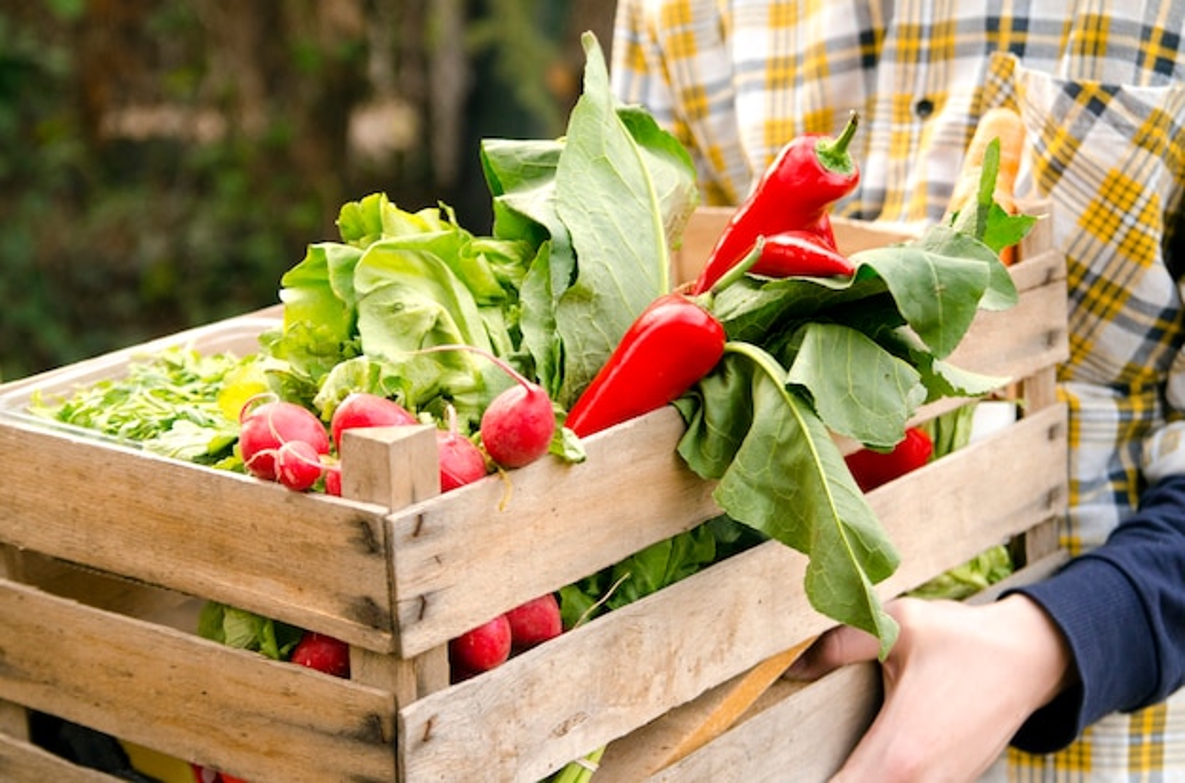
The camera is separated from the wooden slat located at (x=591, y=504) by 1.2 m.
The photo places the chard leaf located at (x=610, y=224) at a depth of 1.3 m.
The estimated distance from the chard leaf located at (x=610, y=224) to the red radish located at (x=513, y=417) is 0.2 m.
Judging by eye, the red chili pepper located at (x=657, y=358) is 1.2 m from the camera.
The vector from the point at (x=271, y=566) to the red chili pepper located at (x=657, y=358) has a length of 0.2 m.
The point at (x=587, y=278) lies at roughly 1.3 m from the camera.
